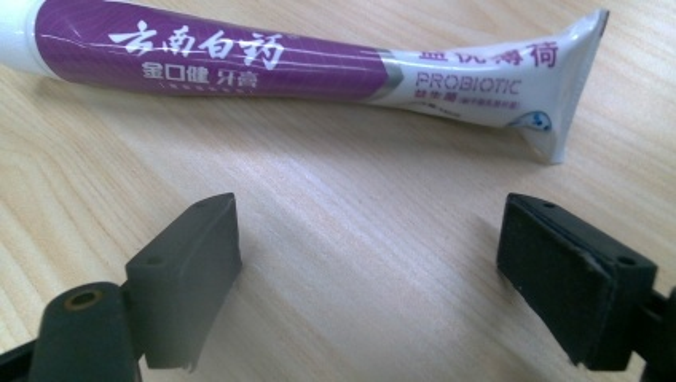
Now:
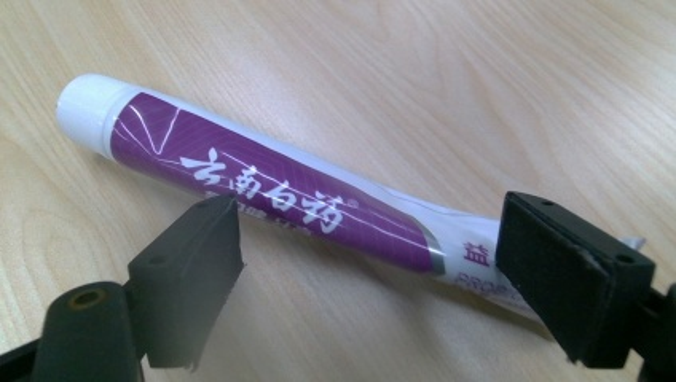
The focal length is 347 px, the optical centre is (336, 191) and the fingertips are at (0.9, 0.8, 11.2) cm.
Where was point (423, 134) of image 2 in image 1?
[369, 9]
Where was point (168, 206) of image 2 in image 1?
[117, 117]
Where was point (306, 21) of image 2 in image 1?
out of view
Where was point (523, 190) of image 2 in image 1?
[483, 36]
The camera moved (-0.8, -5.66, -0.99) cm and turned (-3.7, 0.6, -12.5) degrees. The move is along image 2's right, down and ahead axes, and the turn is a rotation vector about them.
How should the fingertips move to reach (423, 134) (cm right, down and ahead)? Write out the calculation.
Match in image 1: (369, 9)
Lens distortion: small
Without the rotation = (369, 9) rotated by (3.7, -0.6, 12.5) degrees = (409, -8)
Parallax in y = -8 - 134 = -142 px
Pixels from centre = -8 - 191 = -199 px
Depth = (focal length * move down - pixels from centre * move ahead) / parallax = (347 * (-5.66) - (-199) * (-0.99)) / (-142) = (-1964.02 - 197.01) / (-142) = -2161.03 / (-142) = 15.2 cm
Right of the camera = (x - centre x) * depth / focal length = (423 - 336) * 15.2 / 347 = 3.8 cm
Down from the camera = (y - centre y) * depth / focal length = (134 - 191) * 15.2 / 347 = -2.5 cm
From the fingertips = (right, down, depth) - fingertips = (3.8, -2.5, 15.2) - (0.9, 0.8, 11.2) = (2.9, -3.3, 4.0) cm
If I closed now, would that point be between the fingertips? no
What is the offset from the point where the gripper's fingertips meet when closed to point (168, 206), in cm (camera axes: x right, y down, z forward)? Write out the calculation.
Match in image 1: (117, 117)
Lens distortion: small
Without the rotation = (117, 117) rotated by (3.7, -0.6, 12.5) degrees = (132, 45)
Parallax in y = 45 - 206 = -161 px
Pixels from centre = 45 - 191 = -146 px
Depth = (focal length * move down - pixels from centre * move ahead) / parallax = (347 * (-5.66) - (-146) * (-0.99)) / (-161) = (-1964.02 - 144.54) / (-161) = -2108.56 / (-161) = 13.1 cm
Right of the camera = (x - centre x) * depth / focal length = (168 - 336) * 13.1 / 347 = -6.3 cm
Down from the camera = (y - centre y) * depth / focal length = (206 - 191) * 13.1 / 347 = 0.6 cm
From the fingertips = (right, down, depth) - fingertips = (-6.3, 0.6, 13.1) - (0.9, 0.8, 11.2) = (-7.2, -0.2, 1.9) cm
If I closed now, would that point be between the fingertips? no
